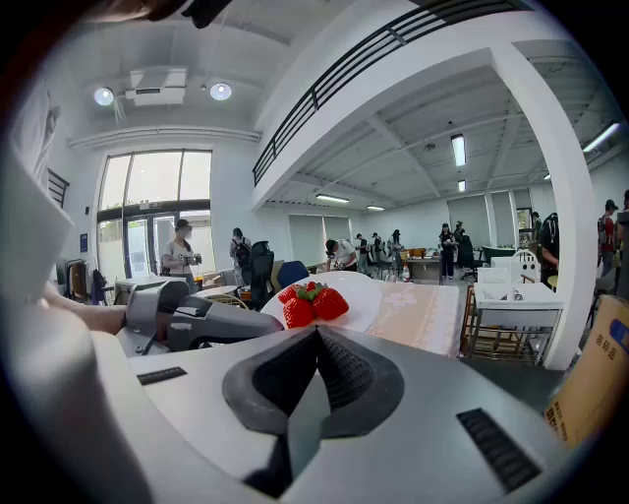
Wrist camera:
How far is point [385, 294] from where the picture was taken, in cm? 82.6 centimetres
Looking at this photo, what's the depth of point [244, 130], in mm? 3492 millimetres
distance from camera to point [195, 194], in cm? 341.6 centimetres
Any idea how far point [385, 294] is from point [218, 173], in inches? 198.7 inches
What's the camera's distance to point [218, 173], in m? 3.585 metres
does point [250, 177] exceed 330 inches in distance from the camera no
